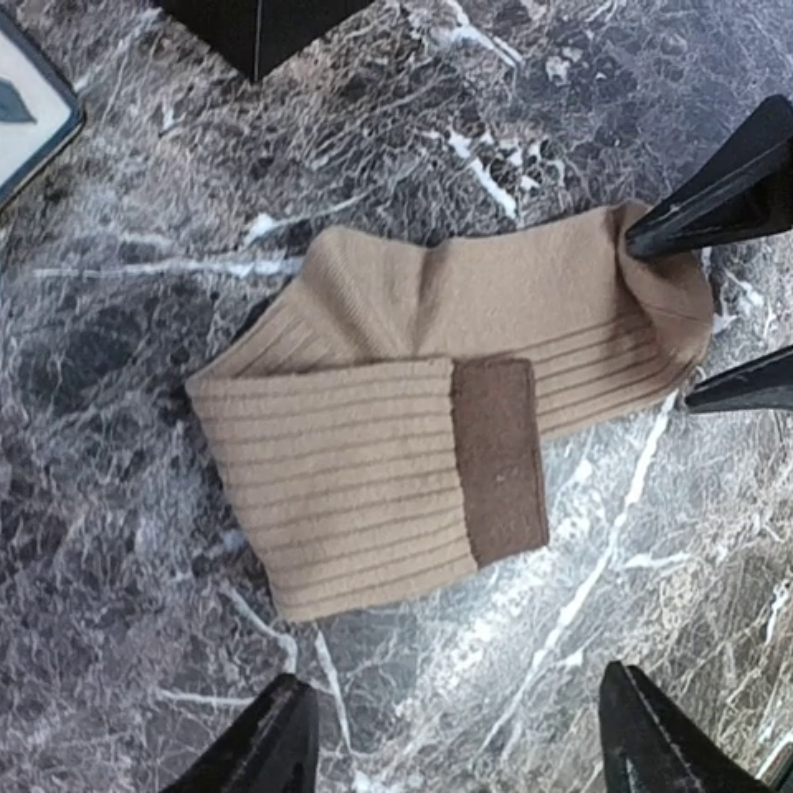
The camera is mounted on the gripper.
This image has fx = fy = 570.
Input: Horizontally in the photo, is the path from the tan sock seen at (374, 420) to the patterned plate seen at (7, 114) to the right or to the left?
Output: Left
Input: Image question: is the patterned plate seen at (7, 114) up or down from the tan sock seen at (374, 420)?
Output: Up
